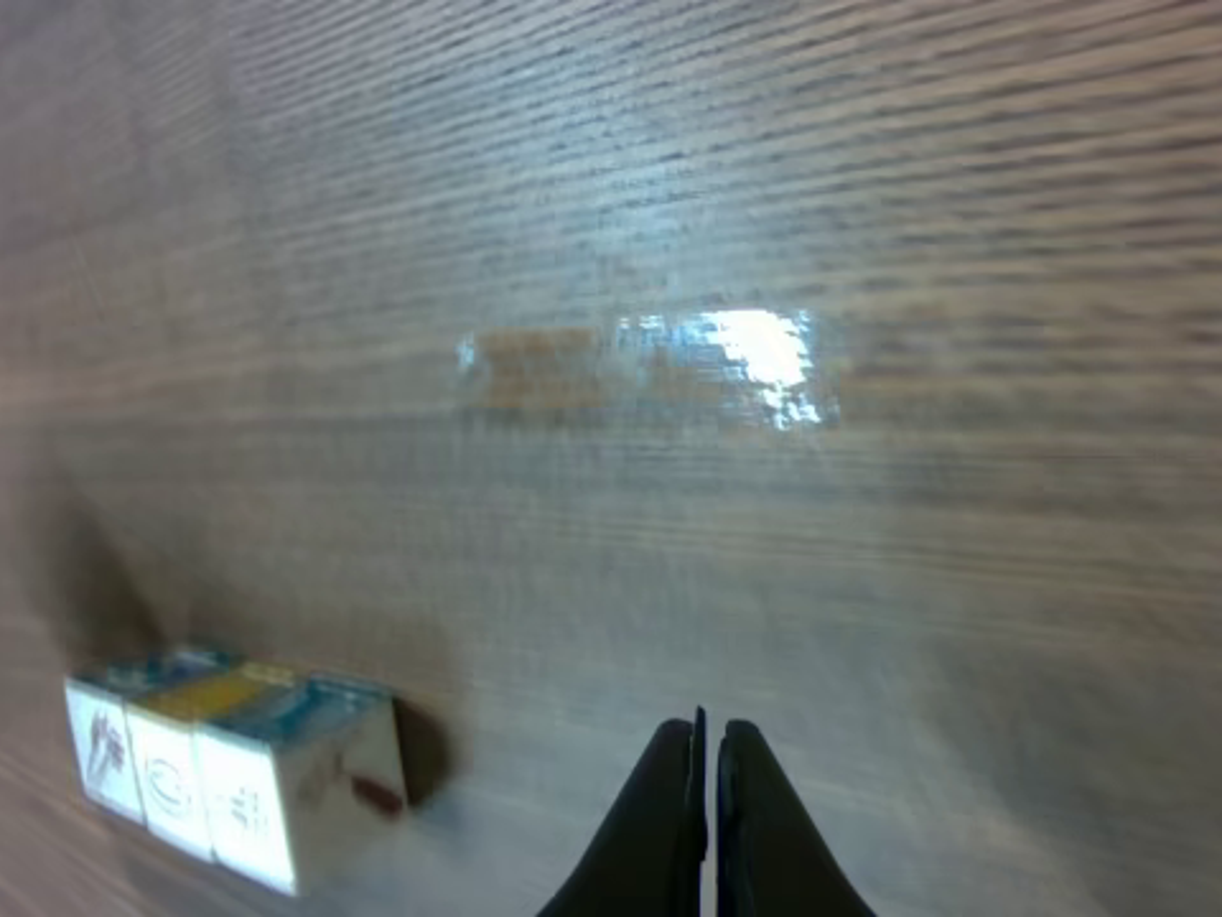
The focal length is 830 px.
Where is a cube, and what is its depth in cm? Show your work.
Position in the image: (296, 755)
Edges: (208, 802), (401, 768)
Span in the image = √((401 − 208)² + (802 − 768)²) = 196 px
Actual span ≈ 3.9 cm
Depth = focal length × actual span / span in the image = 830 × 3.9 / 196 = 16.5 cm
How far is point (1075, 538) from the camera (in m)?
0.104
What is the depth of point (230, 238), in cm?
18.6
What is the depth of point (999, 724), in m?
0.113
